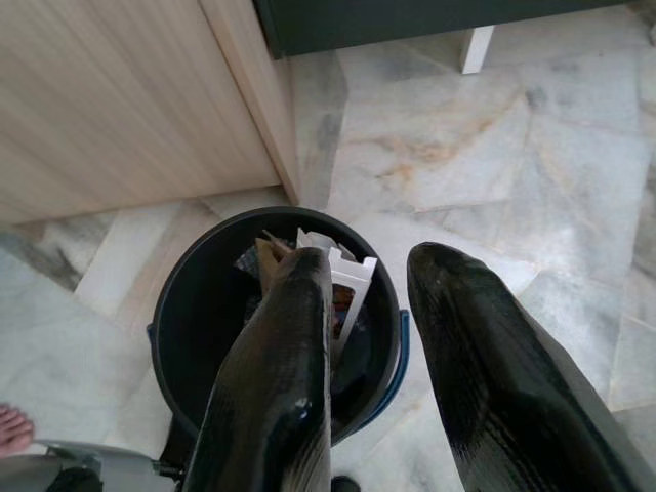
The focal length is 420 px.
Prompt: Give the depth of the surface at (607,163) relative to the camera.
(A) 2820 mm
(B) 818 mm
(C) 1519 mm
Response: B

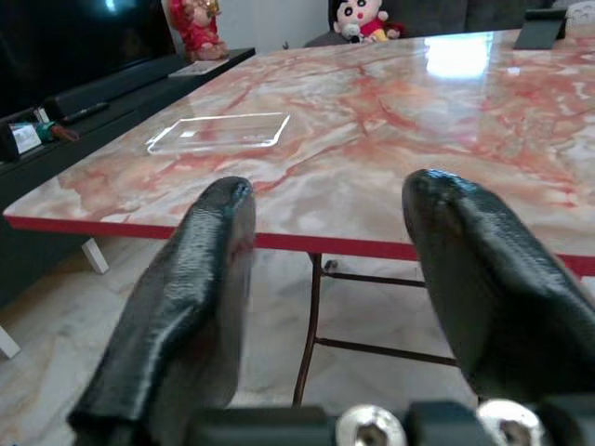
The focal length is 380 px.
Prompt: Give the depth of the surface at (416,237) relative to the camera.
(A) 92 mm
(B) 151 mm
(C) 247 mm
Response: A

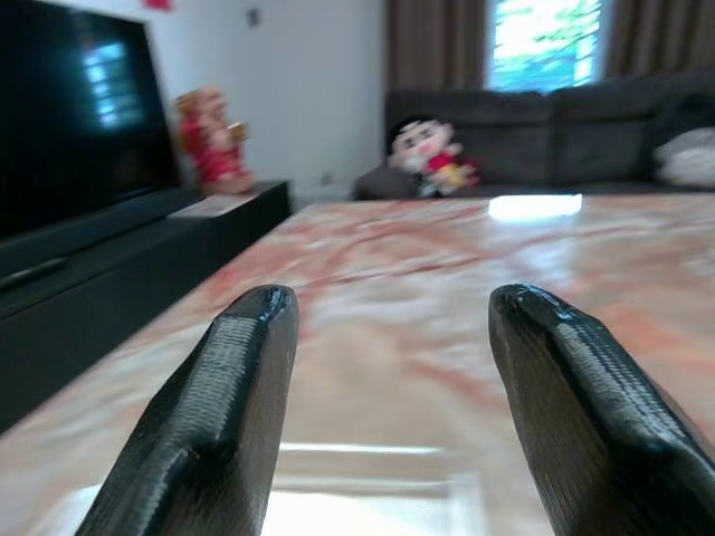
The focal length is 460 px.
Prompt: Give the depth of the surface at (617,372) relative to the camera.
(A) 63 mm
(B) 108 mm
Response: A

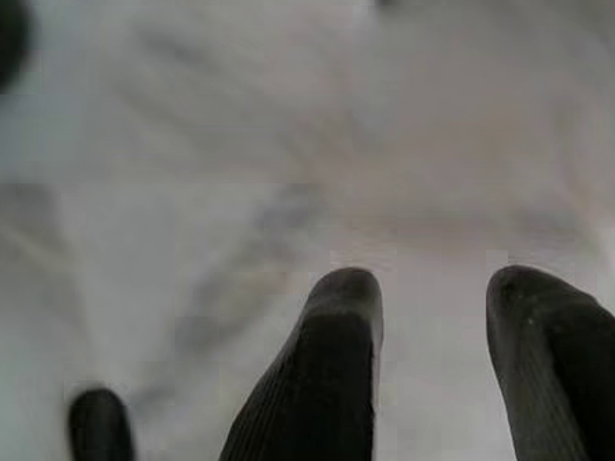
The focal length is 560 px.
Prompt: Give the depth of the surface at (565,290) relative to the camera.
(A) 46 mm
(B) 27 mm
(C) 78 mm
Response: C

